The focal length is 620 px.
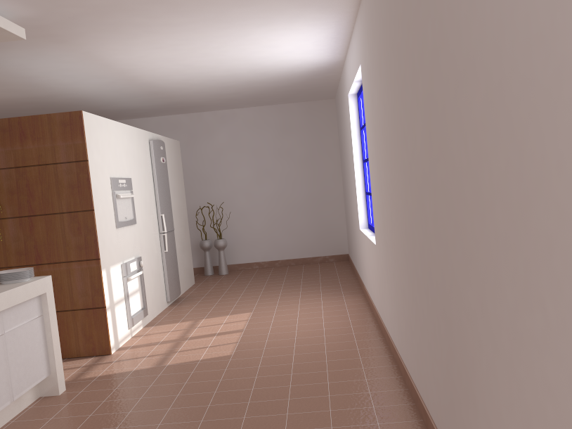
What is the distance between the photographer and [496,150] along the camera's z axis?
154 centimetres

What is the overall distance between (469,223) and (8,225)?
14.0ft

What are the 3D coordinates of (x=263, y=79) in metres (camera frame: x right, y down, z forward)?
(-0.26, -1.57, 7.33)

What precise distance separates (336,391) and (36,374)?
1899mm

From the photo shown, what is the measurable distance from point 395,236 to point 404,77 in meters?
1.13

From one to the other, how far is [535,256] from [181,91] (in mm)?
6696

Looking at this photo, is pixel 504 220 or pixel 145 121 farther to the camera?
pixel 145 121

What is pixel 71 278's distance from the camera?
5.10 meters

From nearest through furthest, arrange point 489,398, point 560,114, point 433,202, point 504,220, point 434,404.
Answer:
1. point 560,114
2. point 504,220
3. point 489,398
4. point 433,202
5. point 434,404

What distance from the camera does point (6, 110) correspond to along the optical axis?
7.78m

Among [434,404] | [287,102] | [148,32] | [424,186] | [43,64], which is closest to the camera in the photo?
[424,186]

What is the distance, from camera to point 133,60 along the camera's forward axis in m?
5.70

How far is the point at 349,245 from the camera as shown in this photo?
30.2 ft

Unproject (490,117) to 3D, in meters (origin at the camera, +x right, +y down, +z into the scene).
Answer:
(0.51, -0.24, 1.56)

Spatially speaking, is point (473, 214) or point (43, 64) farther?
point (43, 64)

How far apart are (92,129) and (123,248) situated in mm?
1137

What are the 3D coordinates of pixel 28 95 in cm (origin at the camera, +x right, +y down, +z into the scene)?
(-282, -130, 692)

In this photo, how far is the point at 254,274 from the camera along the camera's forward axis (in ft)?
29.9

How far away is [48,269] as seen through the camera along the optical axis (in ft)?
16.8

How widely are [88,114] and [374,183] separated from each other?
2.42 m

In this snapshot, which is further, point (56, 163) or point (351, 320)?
point (351, 320)

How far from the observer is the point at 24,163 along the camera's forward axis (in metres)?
5.07

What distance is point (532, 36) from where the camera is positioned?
1242 mm
